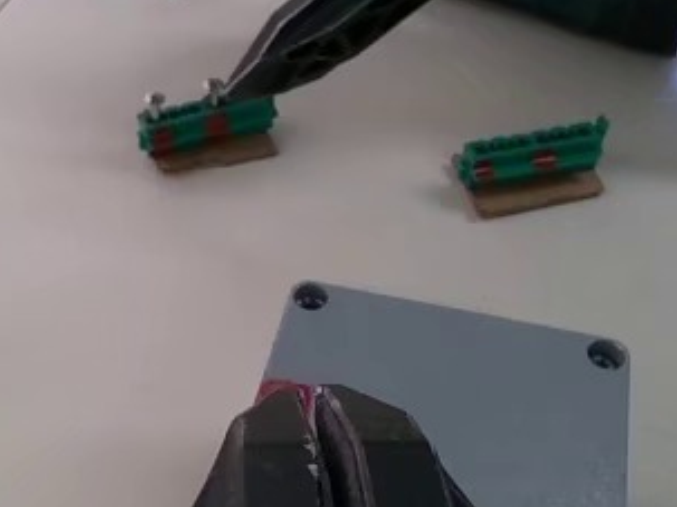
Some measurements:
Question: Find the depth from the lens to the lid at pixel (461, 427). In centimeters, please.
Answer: about 16.9 centimeters

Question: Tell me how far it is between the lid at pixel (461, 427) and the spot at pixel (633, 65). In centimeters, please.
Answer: about 21.8 centimeters

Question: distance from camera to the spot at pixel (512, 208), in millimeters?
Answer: about 290 millimeters

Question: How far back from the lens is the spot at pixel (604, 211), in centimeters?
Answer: about 29.5 centimeters

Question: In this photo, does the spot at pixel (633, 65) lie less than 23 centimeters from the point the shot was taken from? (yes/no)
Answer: no

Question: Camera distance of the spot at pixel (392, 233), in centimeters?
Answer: about 28.2 centimeters

